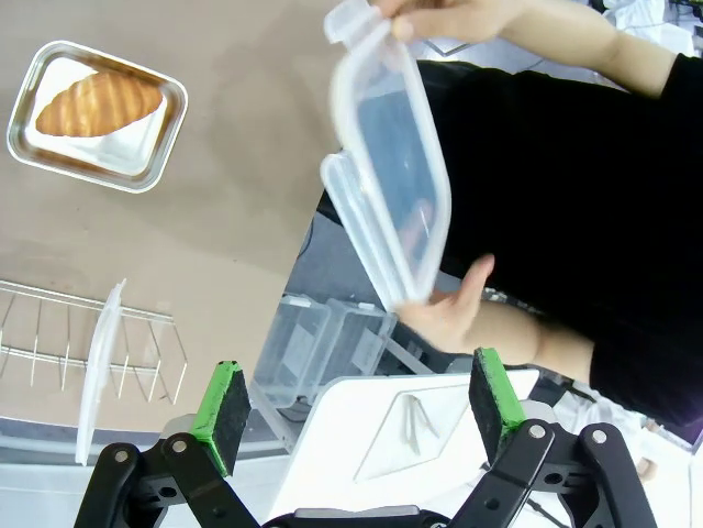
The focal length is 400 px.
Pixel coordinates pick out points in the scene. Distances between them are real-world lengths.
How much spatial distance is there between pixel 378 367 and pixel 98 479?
2110 mm

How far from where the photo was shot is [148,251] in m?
0.457

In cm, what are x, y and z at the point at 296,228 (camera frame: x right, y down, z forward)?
(-8.1, -6.5, 57.6)

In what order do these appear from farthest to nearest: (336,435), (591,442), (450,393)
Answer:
(450,393) → (336,435) → (591,442)

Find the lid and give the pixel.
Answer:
(387, 187)

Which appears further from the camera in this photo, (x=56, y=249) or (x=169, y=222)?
(x=169, y=222)

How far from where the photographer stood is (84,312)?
427 millimetres

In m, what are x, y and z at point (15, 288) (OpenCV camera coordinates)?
(-0.404, 0.019, 0.358)

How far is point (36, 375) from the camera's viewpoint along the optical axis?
15.89 inches

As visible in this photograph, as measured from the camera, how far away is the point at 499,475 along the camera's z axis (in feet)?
0.241

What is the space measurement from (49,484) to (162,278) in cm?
140.6

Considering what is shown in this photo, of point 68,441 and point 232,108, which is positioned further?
point 68,441

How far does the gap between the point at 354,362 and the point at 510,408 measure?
2047 mm

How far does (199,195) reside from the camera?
472 millimetres

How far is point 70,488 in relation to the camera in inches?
45.24

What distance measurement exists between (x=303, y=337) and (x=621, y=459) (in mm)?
1764

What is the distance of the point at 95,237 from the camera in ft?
1.337

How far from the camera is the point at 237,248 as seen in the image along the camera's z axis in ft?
1.748
